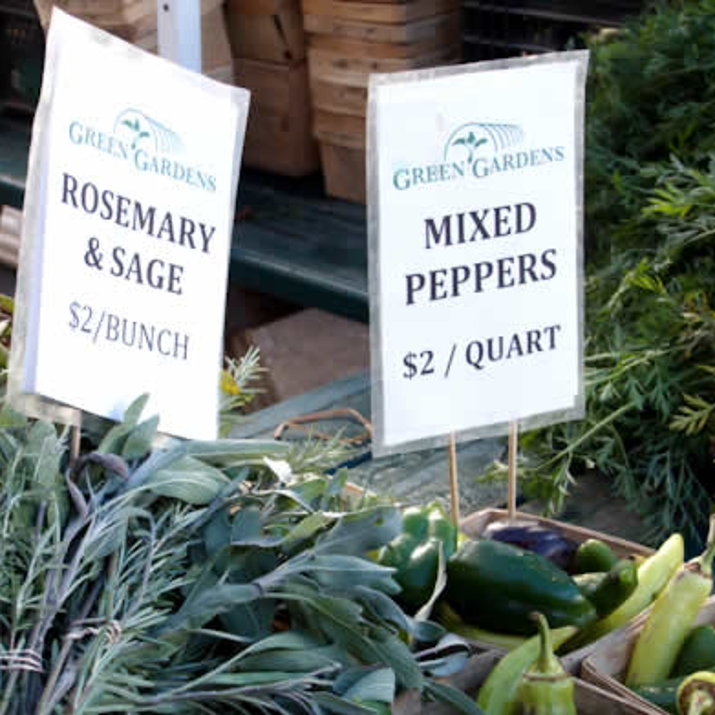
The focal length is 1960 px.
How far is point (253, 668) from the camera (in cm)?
86.8
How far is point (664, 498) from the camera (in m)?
1.145
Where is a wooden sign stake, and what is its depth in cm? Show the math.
Location: (512, 469)
Edge pixels: (509, 518), (514, 421)
Span in the image = sqrt((514 - 509)^2 + (518 - 421)^2) = 97 px
True span: about 5.0 cm
Distance from the camera = focal length * true span / span in the image = 1960 * 5.0 / 97 = 101.0 cm
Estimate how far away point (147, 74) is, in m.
0.895
